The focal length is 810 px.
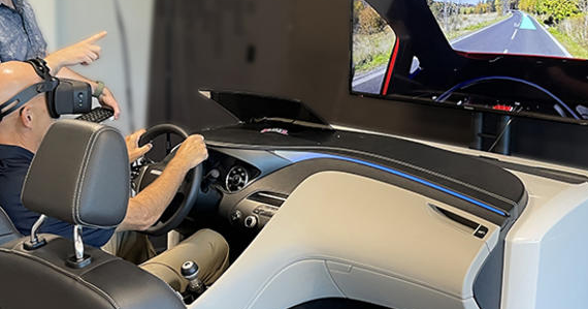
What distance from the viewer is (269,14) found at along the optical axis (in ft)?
12.2

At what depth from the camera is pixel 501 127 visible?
2663mm

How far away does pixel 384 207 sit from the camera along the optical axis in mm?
2038

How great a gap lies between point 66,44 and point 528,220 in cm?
295

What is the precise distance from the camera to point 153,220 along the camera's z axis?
6.64 ft

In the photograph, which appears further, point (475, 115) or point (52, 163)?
point (475, 115)

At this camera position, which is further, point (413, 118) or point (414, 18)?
point (413, 118)

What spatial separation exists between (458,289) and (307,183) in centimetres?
51

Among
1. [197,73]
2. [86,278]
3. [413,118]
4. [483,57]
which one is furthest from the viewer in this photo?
[197,73]

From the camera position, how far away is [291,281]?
221 centimetres

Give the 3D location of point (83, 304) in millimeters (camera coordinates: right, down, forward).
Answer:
(-320, 227, 1230)

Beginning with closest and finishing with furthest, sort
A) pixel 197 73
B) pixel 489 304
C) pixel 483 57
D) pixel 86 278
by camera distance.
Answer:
1. pixel 86 278
2. pixel 489 304
3. pixel 483 57
4. pixel 197 73

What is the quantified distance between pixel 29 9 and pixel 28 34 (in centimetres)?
9

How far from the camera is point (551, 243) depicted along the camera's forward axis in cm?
192

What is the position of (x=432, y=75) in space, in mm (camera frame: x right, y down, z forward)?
(466, -263, 2696)

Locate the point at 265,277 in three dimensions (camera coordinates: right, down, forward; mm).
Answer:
(-76, 329, 2157)

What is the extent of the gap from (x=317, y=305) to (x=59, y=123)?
1.47m

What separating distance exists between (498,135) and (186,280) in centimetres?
116

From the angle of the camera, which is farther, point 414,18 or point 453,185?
point 414,18

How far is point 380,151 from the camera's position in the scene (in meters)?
2.22

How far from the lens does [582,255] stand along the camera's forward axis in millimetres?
2068

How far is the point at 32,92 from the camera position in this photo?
1945 mm

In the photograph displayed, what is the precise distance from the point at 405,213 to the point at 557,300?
17.4 inches
